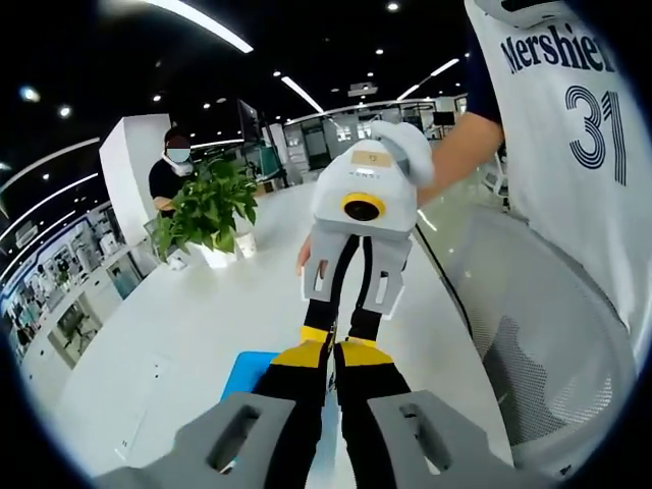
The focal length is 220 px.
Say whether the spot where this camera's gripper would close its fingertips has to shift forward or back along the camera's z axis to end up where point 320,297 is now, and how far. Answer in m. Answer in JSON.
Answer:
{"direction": "forward", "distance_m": 0.047}

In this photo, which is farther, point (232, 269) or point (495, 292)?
point (232, 269)

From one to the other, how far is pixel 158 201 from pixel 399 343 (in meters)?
1.406

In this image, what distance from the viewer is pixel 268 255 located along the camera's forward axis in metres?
0.670

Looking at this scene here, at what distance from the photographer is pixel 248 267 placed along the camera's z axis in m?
0.628

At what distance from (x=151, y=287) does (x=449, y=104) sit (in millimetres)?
6717

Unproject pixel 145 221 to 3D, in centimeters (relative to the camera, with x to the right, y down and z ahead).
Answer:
(-238.0, -31.4, 201.5)

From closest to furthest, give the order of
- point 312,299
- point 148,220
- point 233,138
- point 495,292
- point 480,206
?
point 312,299
point 495,292
point 480,206
point 148,220
point 233,138

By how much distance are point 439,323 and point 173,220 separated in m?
0.710

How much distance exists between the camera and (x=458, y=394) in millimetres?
183

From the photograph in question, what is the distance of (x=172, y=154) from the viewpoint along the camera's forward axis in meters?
1.070

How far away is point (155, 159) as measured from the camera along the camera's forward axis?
84.72 inches

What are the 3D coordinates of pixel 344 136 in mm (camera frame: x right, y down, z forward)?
(422, -2854, 5061)

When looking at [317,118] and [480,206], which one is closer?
[480,206]

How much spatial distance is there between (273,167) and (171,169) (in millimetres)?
858

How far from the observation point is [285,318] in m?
0.398

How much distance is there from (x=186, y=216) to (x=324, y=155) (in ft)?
17.340

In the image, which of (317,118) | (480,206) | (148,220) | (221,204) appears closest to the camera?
(480,206)

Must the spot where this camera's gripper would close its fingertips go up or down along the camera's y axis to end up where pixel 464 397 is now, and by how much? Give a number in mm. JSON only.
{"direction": "down", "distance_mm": 130}

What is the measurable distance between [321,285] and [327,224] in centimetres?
4.8

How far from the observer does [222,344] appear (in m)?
0.355

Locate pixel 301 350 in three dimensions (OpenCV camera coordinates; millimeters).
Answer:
(-14, 53, 99)

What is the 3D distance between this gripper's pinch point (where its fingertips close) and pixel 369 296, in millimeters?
53

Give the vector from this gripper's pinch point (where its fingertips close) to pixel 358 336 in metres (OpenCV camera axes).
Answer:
(0.018, 0.009, 0.033)

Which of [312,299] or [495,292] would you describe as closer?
[312,299]

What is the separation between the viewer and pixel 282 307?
0.429 metres

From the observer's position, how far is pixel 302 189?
1514mm
